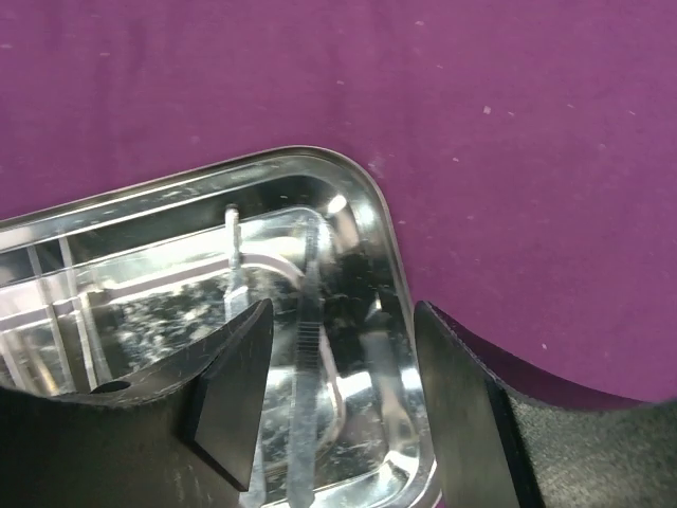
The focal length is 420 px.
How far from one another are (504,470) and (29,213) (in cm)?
18.3

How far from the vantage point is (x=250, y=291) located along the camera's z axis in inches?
6.62

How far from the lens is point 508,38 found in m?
0.170

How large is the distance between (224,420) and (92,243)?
110 mm

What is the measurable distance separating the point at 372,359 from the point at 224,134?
109mm

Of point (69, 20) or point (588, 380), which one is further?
point (588, 380)

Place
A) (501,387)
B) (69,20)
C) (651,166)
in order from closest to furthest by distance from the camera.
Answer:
(501,387) < (69,20) < (651,166)

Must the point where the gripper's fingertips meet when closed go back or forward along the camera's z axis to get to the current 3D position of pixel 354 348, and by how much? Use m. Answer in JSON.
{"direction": "forward", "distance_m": 0.024}

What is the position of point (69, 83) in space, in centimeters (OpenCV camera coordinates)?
(-10.6, -6.8, 15.7)

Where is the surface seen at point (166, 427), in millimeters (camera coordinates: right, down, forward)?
(-27, 25, 62)

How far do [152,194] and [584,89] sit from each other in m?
0.183

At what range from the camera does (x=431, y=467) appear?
18.0cm

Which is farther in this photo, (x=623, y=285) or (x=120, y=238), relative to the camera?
(x=623, y=285)

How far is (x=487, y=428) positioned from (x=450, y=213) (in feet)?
0.372

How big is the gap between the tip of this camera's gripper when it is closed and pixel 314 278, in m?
0.026

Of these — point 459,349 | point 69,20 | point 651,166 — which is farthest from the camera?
point 651,166

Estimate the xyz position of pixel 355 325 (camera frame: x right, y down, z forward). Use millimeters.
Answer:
(4, 27, 173)

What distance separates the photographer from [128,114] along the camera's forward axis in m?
0.159

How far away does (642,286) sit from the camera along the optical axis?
0.184 m

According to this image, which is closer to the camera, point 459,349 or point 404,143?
point 459,349

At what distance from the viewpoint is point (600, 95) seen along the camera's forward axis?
0.576 ft

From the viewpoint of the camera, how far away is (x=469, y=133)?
0.562 feet

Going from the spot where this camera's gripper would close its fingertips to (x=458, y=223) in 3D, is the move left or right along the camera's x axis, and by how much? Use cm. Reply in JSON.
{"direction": "right", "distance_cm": 4.8}

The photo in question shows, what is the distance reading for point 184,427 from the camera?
0.069 meters

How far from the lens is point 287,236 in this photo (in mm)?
168

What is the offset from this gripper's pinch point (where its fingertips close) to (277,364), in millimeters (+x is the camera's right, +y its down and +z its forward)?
(-27, 25, 22)

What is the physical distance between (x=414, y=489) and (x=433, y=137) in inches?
5.96
